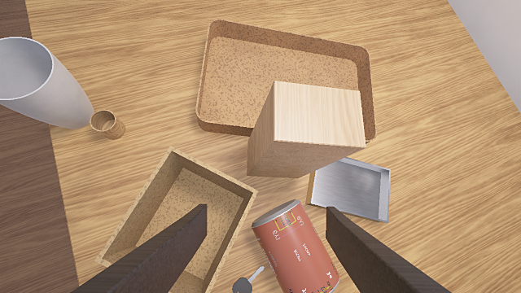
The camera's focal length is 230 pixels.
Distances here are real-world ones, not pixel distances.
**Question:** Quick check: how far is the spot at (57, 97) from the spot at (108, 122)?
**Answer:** 8.9 cm.

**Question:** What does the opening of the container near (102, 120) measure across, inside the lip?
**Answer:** 2.8 cm.

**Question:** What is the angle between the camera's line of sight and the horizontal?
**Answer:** 71 degrees.

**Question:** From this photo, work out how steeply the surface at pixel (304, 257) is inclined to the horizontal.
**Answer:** 3 degrees.

